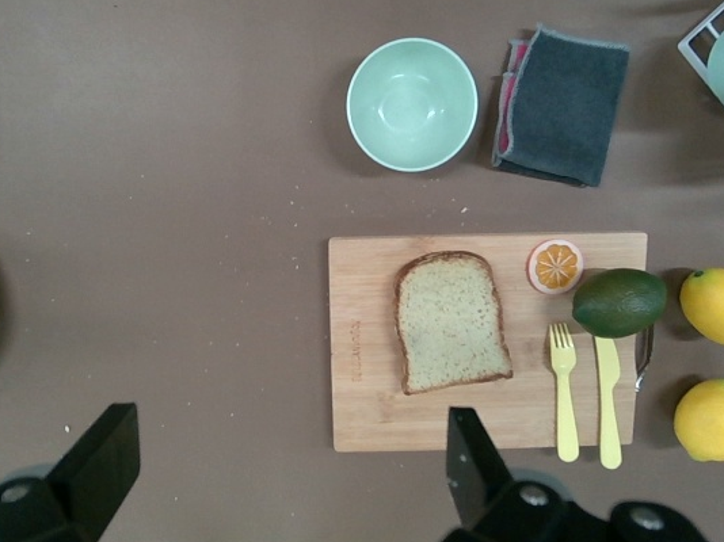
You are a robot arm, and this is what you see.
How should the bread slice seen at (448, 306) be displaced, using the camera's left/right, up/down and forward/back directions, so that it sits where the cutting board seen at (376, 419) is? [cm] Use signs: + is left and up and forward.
[6.8, -13.0, 4.6]
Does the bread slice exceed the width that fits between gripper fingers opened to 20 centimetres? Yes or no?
no
